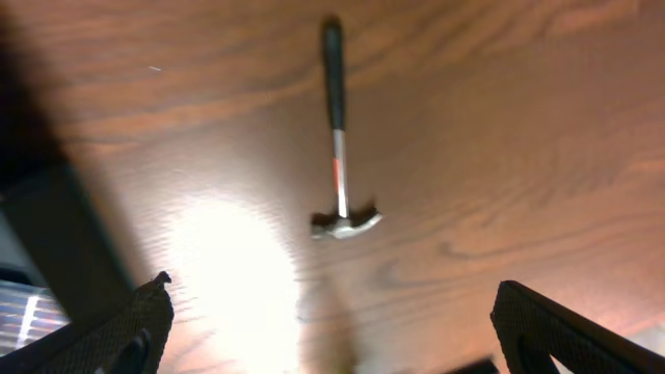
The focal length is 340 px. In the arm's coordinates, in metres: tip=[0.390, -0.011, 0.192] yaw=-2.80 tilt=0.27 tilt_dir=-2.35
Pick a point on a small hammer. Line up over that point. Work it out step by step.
Small hammer: pixel (340, 226)
Spot straight below the gripper: (271, 153)
Offset right in the picture ≈ 0.062 m
Offset up in the picture ≈ -0.075 m
Picture right, in the arm's axes = (cos(yaw), sin(yaw)) = (cos(-2.80), sin(-2.80)) = (-0.942, -0.335)
Picture up, in the arm's axes = (-sin(yaw), cos(yaw)) = (0.335, -0.942)
Move = offset right × picture right + offset up × picture up = 0.062 × (-0.942, -0.335) + (-0.075) × (0.335, -0.942) = (-0.084, 0.050) m
New position = tip + move = (0.390, -0.011) + (-0.084, 0.050) = (0.306, 0.039) m
Length of the move = √((-0.084)² + 0.050²) = 0.098 m
Lined up already (within 0.02 m)? 0.098 ≥ 0.02, so no
